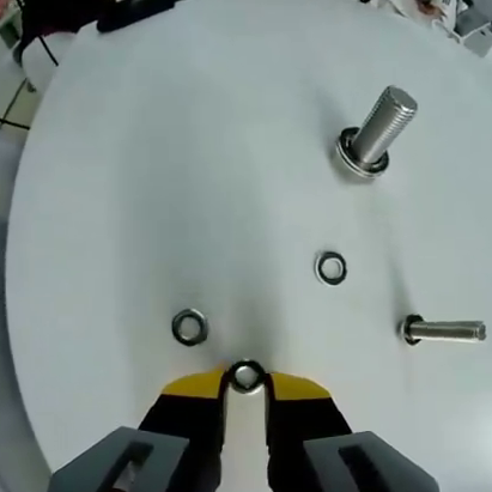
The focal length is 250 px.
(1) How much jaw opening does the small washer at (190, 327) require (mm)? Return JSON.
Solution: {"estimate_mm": 19}
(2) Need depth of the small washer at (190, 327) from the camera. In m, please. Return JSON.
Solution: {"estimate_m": 0.13}
